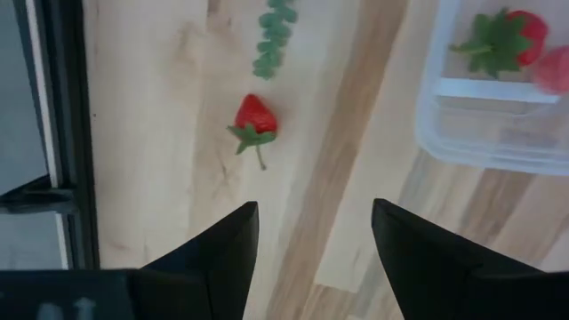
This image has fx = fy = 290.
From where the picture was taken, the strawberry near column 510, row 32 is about 16.0 cm away.
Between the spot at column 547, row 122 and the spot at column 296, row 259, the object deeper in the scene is the spot at column 296, row 259.
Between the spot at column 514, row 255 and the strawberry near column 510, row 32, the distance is 18.3 cm.
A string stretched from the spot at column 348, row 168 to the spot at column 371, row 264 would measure 9.8 cm.
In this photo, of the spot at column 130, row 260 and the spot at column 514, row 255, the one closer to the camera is the spot at column 514, row 255.
